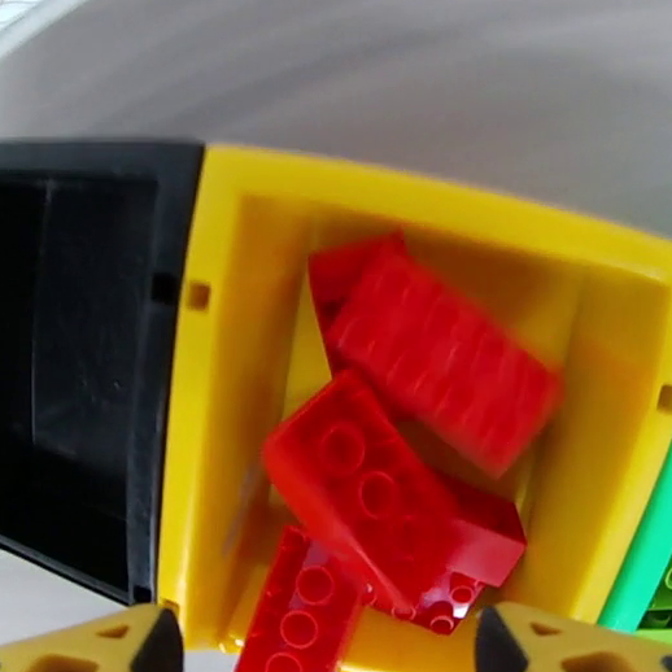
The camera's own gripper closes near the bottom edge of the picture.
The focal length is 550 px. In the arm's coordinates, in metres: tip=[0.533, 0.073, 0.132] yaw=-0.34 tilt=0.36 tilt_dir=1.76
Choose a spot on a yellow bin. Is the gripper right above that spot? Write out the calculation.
Yellow bin: at (598, 297)
Where the gripper would land: (378, 536)
Offset right in the image ≈ 0.064 m
Offset up in the image ≈ 0.057 m
Image right, in the arm's axes = (cos(yaw), sin(yaw)) = (cos(-0.34), sin(-0.34)) = (0.943, -0.333)
Image up, in the arm's axes = (-sin(yaw), cos(yaw)) = (0.333, 0.943)
Move = offset right × image right + offset up × image up = 0.064 × (0.943, -0.333) + 0.057 × (0.333, 0.943) = (0.079, 0.032) m
Target = tip + move = (0.533, 0.073) + (0.079, 0.032) = (0.612, 0.105) m
Distance to move = √(0.079² + 0.032²) = 0.085 m
Lined up (within 0.02 m)? 0.085 ≥ 0.02, so no
